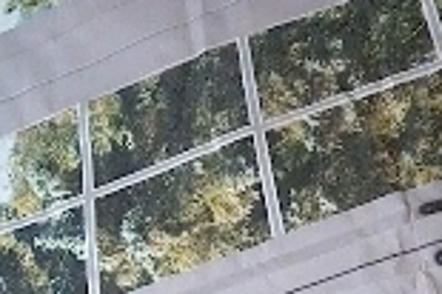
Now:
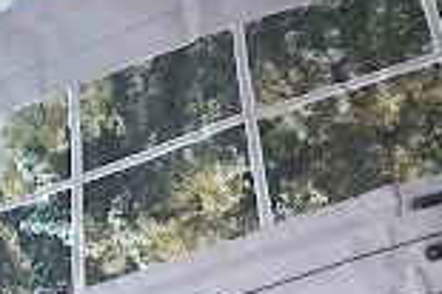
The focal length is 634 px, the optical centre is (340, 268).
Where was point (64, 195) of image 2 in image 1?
[76, 211]
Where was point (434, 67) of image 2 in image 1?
[438, 74]
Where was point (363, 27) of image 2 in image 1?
[366, 36]
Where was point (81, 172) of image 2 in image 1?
[93, 187]
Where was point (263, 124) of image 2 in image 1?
[271, 135]
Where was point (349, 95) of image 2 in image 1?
[354, 104]
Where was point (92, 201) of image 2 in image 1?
[104, 216]
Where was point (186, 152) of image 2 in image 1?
[196, 165]
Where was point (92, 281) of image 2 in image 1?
out of view
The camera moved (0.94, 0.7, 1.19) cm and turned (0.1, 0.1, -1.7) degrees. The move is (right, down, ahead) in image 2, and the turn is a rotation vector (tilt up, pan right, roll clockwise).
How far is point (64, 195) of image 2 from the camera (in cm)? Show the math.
Same point in image 1: (76, 211)
Lens distortion: small, but non-square pixels can throw off triangulation
Depth: about 67.9 cm
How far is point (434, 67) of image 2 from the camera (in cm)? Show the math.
Same point in image 1: (438, 74)
Lens distortion: small, but non-square pixels can throw off triangulation
Depth: about 62.2 cm
